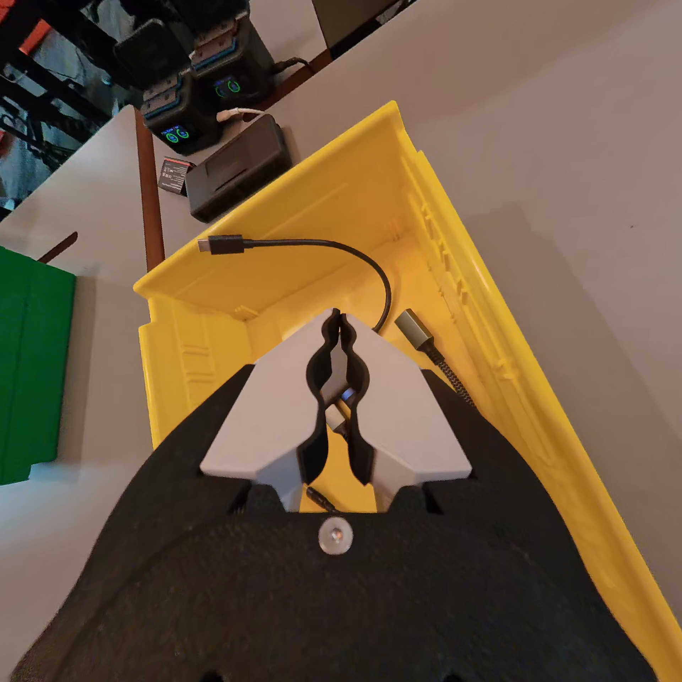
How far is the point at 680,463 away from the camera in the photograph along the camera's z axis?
0.528ft

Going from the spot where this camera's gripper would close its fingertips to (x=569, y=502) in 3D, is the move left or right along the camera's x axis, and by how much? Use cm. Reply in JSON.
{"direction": "right", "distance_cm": 9.7}

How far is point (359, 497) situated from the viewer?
225 mm

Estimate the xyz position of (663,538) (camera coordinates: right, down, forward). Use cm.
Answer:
(18.0, 11.0, 15.9)

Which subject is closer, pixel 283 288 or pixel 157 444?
pixel 157 444

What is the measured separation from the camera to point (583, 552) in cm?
12.8

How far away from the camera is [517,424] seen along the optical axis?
152 millimetres

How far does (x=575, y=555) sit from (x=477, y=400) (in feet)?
0.52

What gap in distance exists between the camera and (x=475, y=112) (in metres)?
0.23

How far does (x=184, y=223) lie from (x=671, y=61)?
44.7 cm

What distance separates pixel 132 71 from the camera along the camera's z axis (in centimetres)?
32.2

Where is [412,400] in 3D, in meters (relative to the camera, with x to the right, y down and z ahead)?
(0.021, 0.017, 0.083)

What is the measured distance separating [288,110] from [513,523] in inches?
15.76

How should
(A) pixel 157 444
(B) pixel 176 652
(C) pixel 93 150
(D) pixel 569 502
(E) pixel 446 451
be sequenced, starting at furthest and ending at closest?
1. (C) pixel 93 150
2. (A) pixel 157 444
3. (D) pixel 569 502
4. (E) pixel 446 451
5. (B) pixel 176 652

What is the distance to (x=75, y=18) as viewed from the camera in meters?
1.13

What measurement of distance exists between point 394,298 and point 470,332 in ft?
0.24

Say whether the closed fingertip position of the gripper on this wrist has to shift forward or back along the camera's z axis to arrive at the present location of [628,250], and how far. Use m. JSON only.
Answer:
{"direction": "forward", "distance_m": 0.030}

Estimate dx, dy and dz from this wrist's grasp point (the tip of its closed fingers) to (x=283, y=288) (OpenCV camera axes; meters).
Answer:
(-0.053, -0.034, 0.112)

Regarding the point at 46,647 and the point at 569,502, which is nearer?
the point at 46,647

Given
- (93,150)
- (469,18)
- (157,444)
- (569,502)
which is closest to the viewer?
(569,502)

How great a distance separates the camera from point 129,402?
0.35 m

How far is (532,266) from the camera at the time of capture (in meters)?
0.20

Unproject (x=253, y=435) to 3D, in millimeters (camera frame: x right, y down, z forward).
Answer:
(-22, 24, 72)

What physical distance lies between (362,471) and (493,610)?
0.04 meters

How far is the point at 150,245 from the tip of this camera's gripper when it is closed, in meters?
0.35

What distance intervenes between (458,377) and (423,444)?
0.15 m

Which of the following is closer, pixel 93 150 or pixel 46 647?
pixel 46 647
